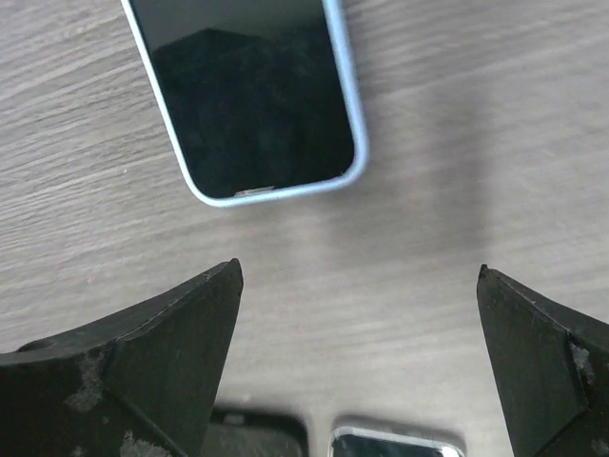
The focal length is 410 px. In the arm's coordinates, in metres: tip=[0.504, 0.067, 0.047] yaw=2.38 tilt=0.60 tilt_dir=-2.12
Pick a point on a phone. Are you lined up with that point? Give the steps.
Phone: pixel (248, 62)
Spot straight below the gripper: (368, 247)
Offset right in the picture ≈ -0.043 m
Offset up in the picture ≈ 0.075 m
Picture right, in the arm's axes = (cos(yaw), sin(yaw)) = (cos(2.38), sin(2.38)) = (-0.724, 0.690)
Picture up, in the arm's axes = (-sin(yaw), cos(yaw)) = (-0.690, -0.724)
Move = offset right * picture right + offset up * picture up = -0.043 * (-0.724, 0.690) + 0.075 * (-0.690, -0.724) = (-0.021, -0.084) m
New position = tip + move = (0.504, 0.067) + (-0.021, -0.084) = (0.483, -0.017) m
Length of the move = sqrt((-0.021)^2 + (-0.084)^2) = 0.087 m
Lined up (within 0.02 m)? 0.087 >= 0.02, so no
